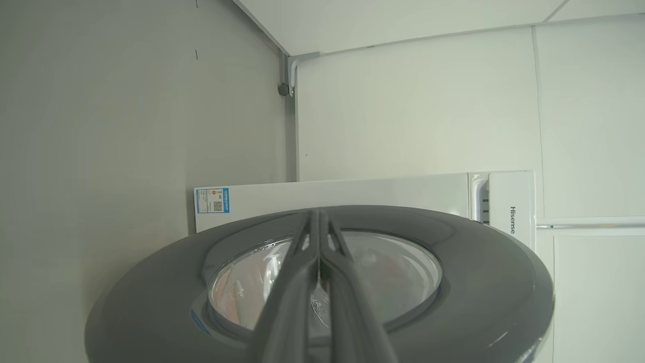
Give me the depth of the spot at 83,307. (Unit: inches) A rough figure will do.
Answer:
Roughly 15 inches.
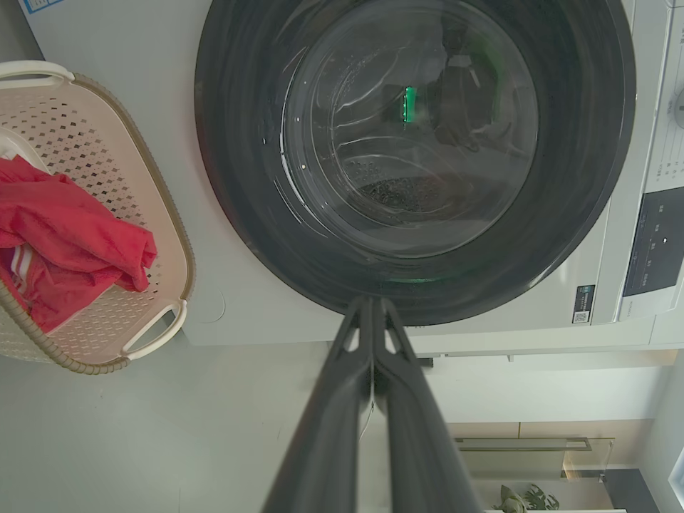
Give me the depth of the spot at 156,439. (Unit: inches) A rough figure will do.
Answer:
Roughly 24 inches.
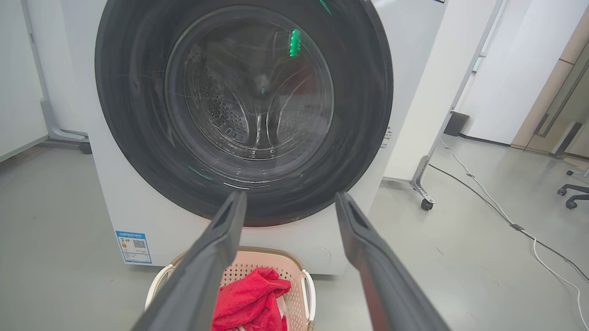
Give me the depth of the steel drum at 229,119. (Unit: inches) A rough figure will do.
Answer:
Roughly 16 inches.
